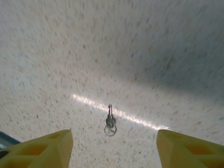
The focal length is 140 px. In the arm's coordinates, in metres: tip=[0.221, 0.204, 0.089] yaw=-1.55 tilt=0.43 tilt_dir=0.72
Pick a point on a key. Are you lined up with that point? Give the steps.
Key: pixel (110, 120)
Where the gripper would land: (132, 105)
Gap right in the image ≈ -0.029 m
Gap up in the image ≈ -0.022 m
Image right, in the arm's axes = (cos(yaw), sin(yaw)) = (cos(-1.55), sin(-1.55)) = (0.021, -1.000)
Image up, in the arm's axes = (-sin(yaw), cos(yaw)) = (1.000, 0.021)
Move = gap right * image right + gap up * image up = -0.029 * (0.021, -1.000) + (-0.022) * (1.000, 0.021) = (-0.023, 0.029) m
New position = tip + move = (0.221, 0.204) + (-0.023, 0.029) = (0.198, 0.233) m
Distance to move = sqrt((-0.023)^2 + 0.029^2) = 0.037 m
Lined up (within 0.02 m)? 0.037 >= 0.02, so no
